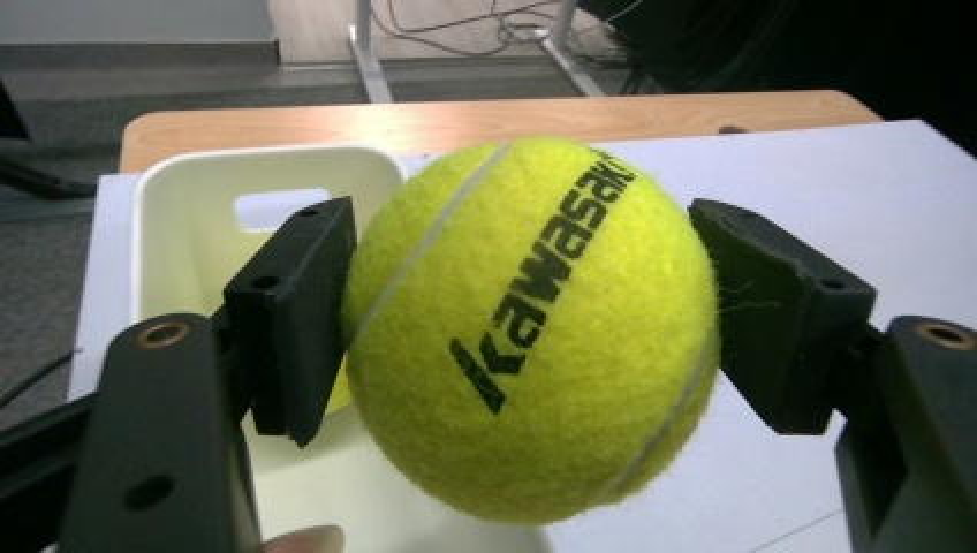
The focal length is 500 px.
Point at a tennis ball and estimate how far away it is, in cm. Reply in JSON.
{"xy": [531, 293], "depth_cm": 7.5}
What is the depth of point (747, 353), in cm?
9.1
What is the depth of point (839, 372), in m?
0.078
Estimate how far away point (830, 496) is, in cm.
25.3
